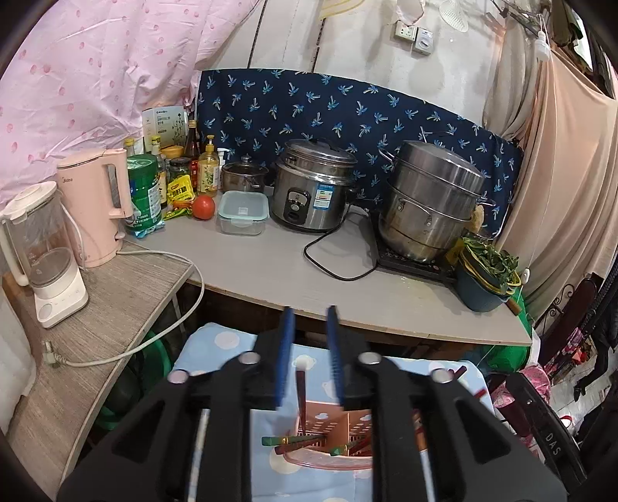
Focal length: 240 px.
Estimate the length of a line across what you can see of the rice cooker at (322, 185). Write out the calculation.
Actual size ≈ 23.9 cm
Opposite edges: (276, 181), (354, 188)
Size in the image = sqrt((354 - 276)^2 + (188 - 181)^2) = 78 px
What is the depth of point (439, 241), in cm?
59.1
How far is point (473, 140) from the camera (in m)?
0.727
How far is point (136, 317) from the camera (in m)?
0.322
